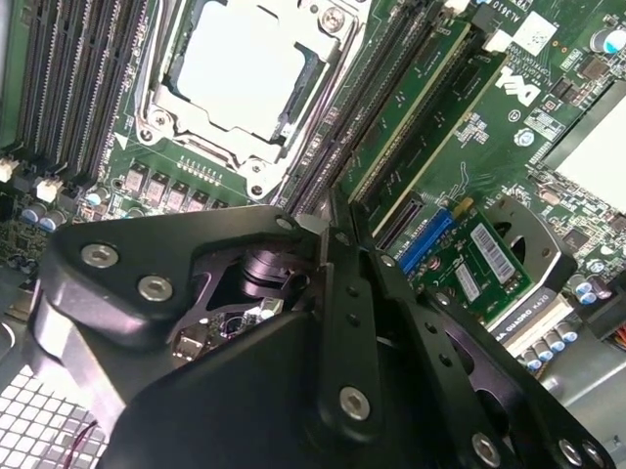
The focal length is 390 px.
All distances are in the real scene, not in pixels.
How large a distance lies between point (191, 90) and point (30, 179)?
0.085 metres

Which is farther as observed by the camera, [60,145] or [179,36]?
[60,145]

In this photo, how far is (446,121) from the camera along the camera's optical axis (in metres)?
0.145

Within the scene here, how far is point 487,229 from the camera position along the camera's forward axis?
15.7 cm

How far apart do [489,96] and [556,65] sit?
0.027 m

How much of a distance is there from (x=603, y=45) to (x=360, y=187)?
10.7 centimetres

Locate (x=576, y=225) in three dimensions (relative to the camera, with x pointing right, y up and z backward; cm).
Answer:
(13.4, 0.3, -19.3)

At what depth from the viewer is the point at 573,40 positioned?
0.151 m

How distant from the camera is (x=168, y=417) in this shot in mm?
55

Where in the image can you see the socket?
[245,68]

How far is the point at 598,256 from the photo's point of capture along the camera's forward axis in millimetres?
202

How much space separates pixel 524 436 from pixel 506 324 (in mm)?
56

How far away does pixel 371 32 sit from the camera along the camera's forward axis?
0.497ft

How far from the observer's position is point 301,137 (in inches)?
6.80

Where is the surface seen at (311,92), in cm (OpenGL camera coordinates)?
(0.0, 5.8, -16.1)

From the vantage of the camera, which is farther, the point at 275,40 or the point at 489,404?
the point at 275,40

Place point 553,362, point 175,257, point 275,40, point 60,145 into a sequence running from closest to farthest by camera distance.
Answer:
point 175,257 < point 275,40 < point 60,145 < point 553,362

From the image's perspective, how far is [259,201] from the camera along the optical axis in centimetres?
19.3
